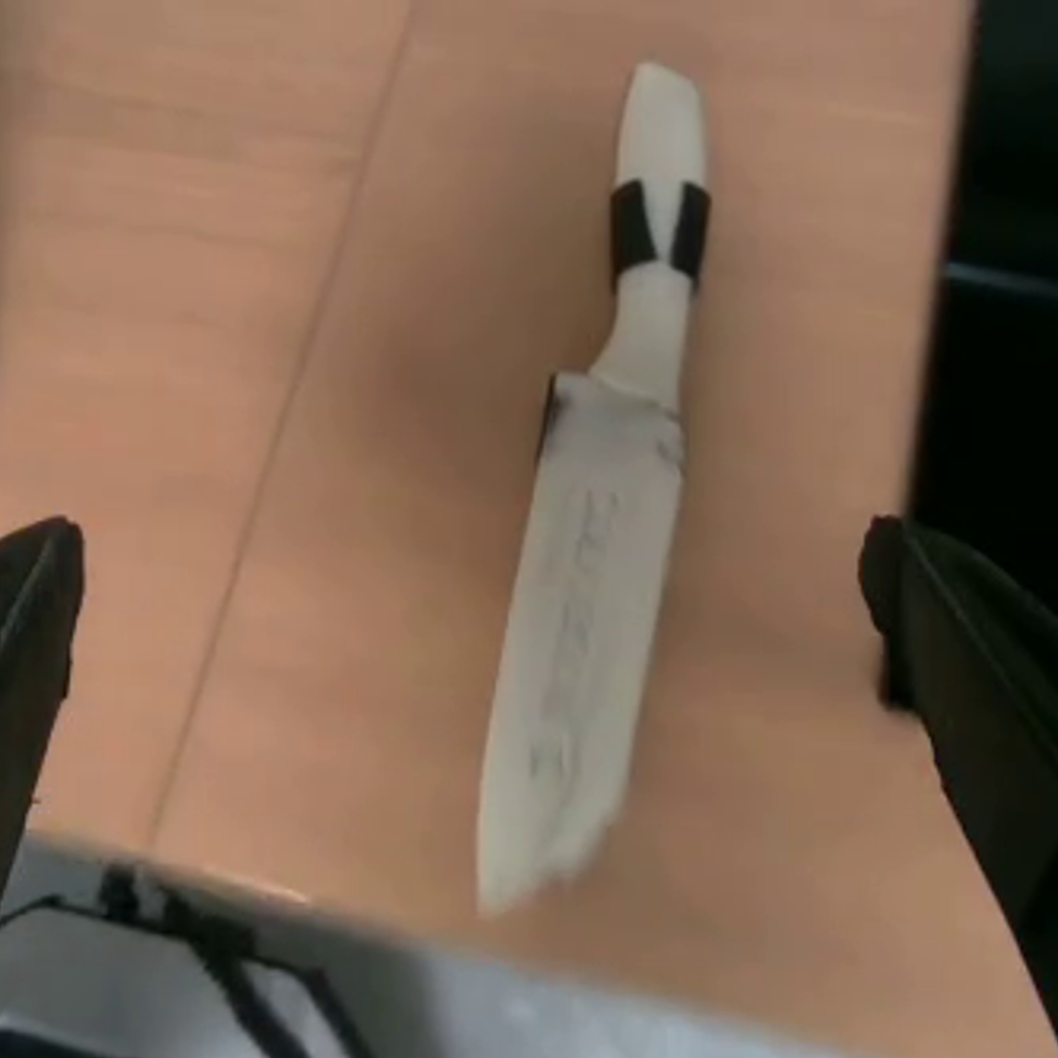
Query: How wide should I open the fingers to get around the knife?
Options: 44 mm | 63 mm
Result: 44 mm
